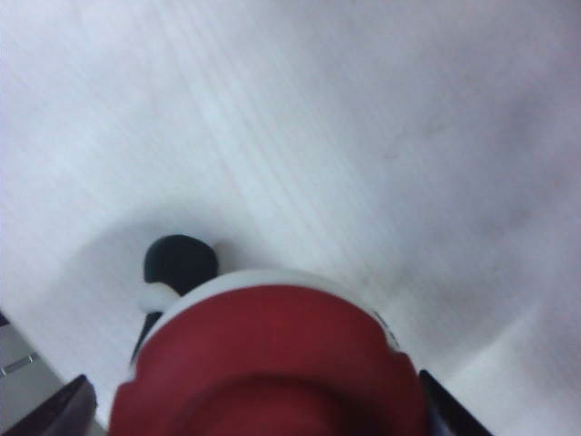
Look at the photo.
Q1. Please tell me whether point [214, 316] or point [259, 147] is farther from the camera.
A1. point [259, 147]

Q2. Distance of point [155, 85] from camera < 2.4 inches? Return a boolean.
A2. false

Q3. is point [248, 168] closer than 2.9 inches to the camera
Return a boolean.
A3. false

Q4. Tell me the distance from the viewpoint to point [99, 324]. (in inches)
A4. ~5.6 inches

